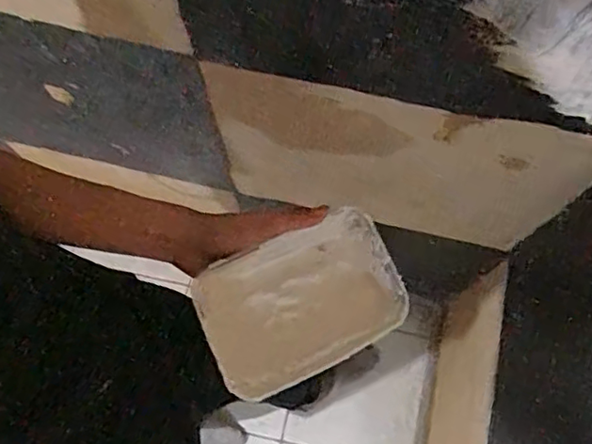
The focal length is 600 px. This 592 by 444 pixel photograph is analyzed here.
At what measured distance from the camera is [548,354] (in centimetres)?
77.9

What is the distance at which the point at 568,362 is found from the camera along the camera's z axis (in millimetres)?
753

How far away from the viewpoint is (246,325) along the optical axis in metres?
0.520

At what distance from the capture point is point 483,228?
2.739 feet

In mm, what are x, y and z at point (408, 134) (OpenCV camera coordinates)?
(123, -97, 658)

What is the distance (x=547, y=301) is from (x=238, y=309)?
0.454 metres

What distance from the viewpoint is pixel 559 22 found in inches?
17.19

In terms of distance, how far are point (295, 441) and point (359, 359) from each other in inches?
9.09

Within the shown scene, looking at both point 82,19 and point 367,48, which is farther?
point 82,19

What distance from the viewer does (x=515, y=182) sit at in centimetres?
69.7

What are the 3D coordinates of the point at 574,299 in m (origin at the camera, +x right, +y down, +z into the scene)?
(0.346, 0.097, 0.738)

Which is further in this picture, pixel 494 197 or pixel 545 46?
pixel 494 197

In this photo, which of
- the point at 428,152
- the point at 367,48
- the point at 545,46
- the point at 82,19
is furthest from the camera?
the point at 428,152

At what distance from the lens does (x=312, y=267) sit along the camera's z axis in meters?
0.557

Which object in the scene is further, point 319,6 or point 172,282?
point 172,282

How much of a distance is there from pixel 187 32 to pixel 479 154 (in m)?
0.334

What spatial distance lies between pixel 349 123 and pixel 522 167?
0.655ft

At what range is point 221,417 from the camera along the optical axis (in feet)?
4.285

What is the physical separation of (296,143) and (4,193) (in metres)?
0.352

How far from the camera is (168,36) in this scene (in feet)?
1.892

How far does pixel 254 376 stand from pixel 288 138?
0.332 m

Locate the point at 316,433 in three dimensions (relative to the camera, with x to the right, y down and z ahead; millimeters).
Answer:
(47, 473, 1351)

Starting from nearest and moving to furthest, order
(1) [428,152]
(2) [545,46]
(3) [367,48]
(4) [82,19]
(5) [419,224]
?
(2) [545,46] → (3) [367,48] → (4) [82,19] → (1) [428,152] → (5) [419,224]
